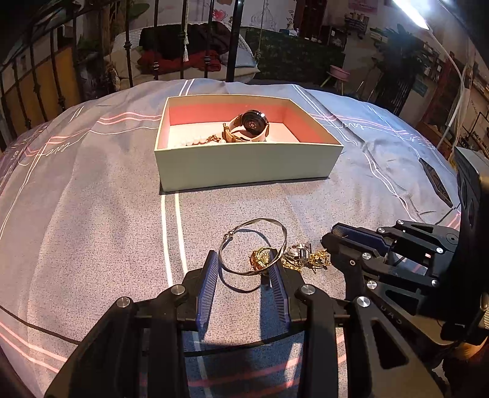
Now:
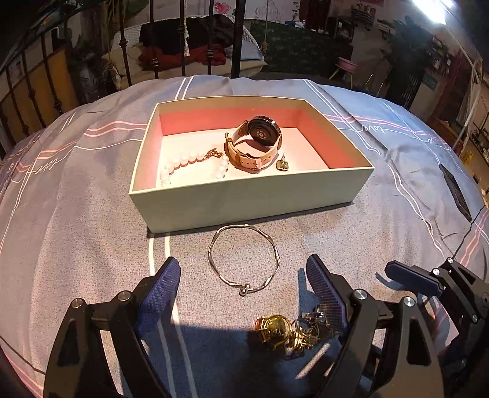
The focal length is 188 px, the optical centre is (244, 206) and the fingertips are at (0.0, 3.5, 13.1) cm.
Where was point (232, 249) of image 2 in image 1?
[229, 201]
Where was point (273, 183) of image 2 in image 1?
[260, 150]
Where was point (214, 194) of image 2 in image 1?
[216, 156]
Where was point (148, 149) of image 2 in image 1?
[162, 129]
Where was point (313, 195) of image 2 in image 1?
[291, 166]
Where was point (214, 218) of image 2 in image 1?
[215, 180]
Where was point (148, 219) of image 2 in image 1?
[164, 177]
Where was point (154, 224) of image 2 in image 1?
[167, 181]
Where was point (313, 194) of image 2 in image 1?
[292, 164]
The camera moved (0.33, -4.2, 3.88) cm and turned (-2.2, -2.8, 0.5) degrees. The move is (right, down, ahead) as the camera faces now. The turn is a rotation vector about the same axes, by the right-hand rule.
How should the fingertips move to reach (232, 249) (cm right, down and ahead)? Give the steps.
In image 1: (229, 201)
Lens distortion: small
Without the rotation = (229, 201) rotated by (2.2, 2.8, -0.5) degrees = (238, 194)
Parallax in y = 194 - 249 = -55 px
Pixels from centre = 194 - 206 = -12 px
Depth = (focal length × move down - pixels from centre × move ahead) / parallax = (188 × (-4.2) - (-12) × 3.88) / (-55) = (-789.6 - (-46.56)) / (-55) = -743.04 / (-55) = 13.5 cm
Right of the camera = (x - centre x) × depth / focal length = (232 - 244) × 13.5 / 188 = -0.9 cm
Down from the camera = (y - centre y) × depth / focal length = (249 - 206) × 13.5 / 188 = 3.1 cm
From the fingertips = (right, down, depth) - fingertips = (-0.9, 3.1, 13.5) - (0.0, 3.5, 13.1) = (-0.9, -0.4, 0.4) cm
Between the fingers? maybe
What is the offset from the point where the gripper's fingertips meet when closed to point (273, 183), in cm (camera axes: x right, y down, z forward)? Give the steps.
In image 1: (260, 150)
Lens distortion: small
Without the rotation = (260, 150) rotated by (2.2, 2.8, -0.5) degrees = (269, 142)
Parallax in y = 142 - 183 = -41 px
Pixels from centre = 142 - 206 = -64 px
Depth = (focal length × move down - pixels from centre × move ahead) / parallax = (188 × (-4.2) - (-64) × 3.88) / (-41) = (-789.6 - (-248.32)) / (-41) = -541.28 / (-41) = 13.2 cm
Right of the camera = (x - centre x) × depth / focal length = (273 - 244) × 13.2 / 188 = 2.0 cm
Down from the camera = (y - centre y) × depth / focal length = (183 - 206) × 13.2 / 188 = -1.6 cm
From the fingertips = (right, down, depth) - fingertips = (2.0, -1.6, 13.2) - (0.0, 3.5, 13.1) = (2.0, -5.1, 0.1) cm
Between the fingers? no
